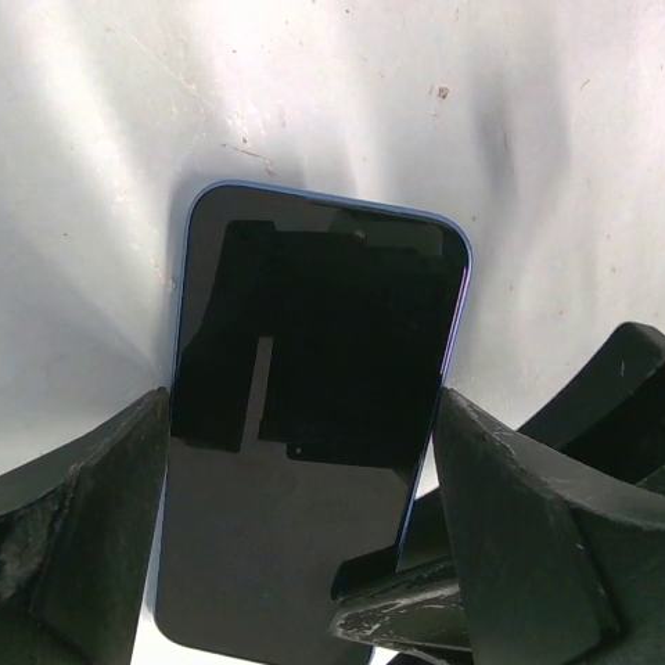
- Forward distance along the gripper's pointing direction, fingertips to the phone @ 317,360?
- Roughly 0.9 centimeters.
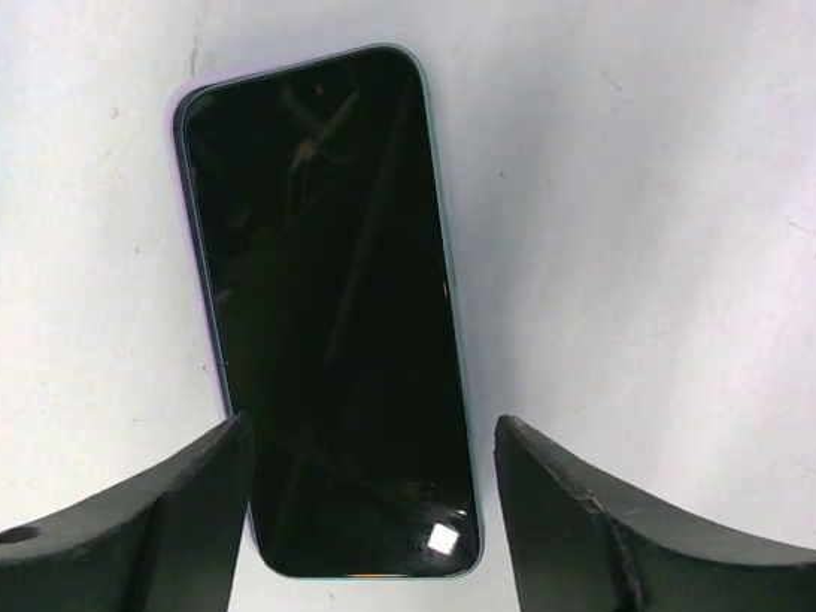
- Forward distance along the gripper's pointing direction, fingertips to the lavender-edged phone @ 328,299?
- Roughly 4.2 centimeters.
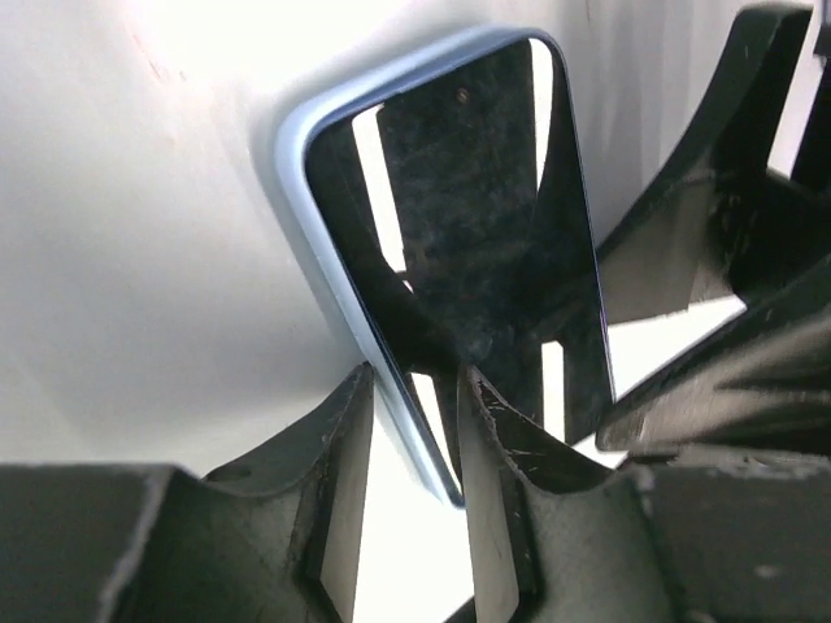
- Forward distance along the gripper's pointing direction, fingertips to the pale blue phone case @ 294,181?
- Roughly 1.5 centimeters.
